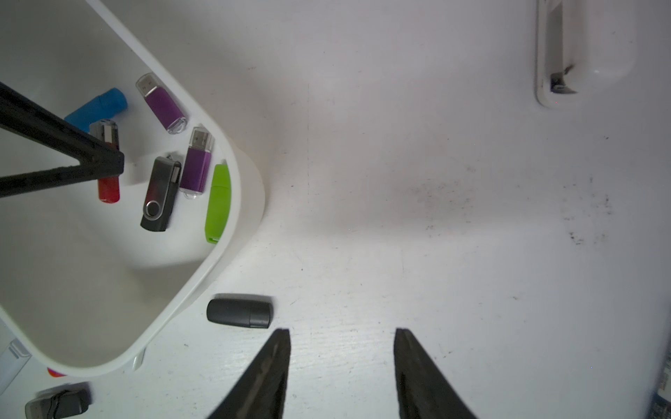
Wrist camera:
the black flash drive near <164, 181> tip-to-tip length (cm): 5.6
